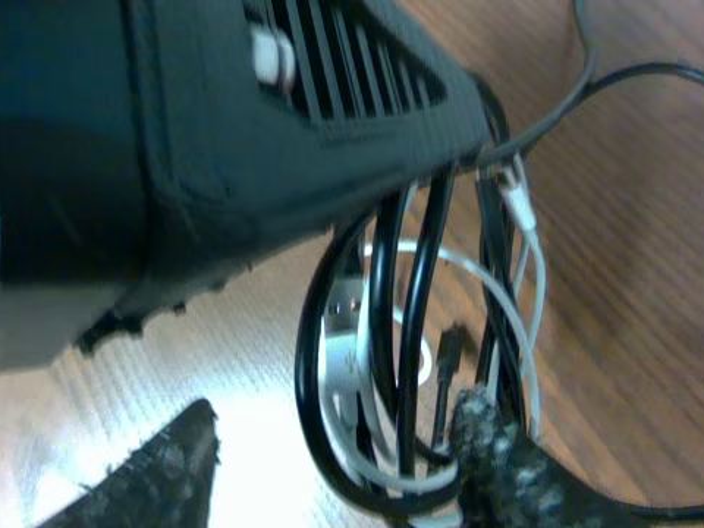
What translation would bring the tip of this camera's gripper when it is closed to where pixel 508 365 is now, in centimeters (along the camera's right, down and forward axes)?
(5.2, -0.5, 4.7)

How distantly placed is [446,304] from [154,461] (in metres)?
0.19

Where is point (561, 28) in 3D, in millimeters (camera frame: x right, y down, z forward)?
(111, -126, 260)

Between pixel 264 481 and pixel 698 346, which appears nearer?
pixel 698 346

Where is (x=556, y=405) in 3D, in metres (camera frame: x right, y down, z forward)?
(0.093, 0.065, 0.224)

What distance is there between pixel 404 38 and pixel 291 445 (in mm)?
213

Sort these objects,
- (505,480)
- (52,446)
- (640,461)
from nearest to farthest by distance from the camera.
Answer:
(505,480) < (640,461) < (52,446)

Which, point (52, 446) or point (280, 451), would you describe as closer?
point (280, 451)

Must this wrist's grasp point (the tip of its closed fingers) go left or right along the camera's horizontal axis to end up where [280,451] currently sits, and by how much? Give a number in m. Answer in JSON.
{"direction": "left", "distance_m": 0.030}

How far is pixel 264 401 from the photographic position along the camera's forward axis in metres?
0.25

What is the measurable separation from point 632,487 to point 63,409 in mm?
299

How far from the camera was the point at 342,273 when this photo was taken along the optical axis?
0.383 ft

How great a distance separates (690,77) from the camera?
0.794 feet

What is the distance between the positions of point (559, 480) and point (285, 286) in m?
0.21

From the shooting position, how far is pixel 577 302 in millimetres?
231

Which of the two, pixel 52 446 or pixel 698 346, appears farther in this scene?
pixel 52 446

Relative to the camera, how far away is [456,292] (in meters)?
0.24

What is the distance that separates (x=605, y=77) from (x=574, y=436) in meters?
0.18

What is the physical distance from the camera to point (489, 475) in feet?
0.24

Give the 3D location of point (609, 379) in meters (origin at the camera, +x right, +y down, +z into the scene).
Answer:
(0.116, 0.052, 0.222)

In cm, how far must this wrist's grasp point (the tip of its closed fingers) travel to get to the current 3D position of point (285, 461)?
16.4

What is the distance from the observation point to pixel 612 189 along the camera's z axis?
0.782 feet

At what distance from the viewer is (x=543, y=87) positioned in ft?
0.84

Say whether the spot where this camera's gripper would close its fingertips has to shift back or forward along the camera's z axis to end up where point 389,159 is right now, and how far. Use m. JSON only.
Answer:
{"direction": "back", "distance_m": 0.021}

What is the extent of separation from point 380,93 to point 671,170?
0.22 metres

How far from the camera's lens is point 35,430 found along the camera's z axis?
0.896ft

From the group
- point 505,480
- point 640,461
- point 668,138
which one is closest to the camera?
point 505,480
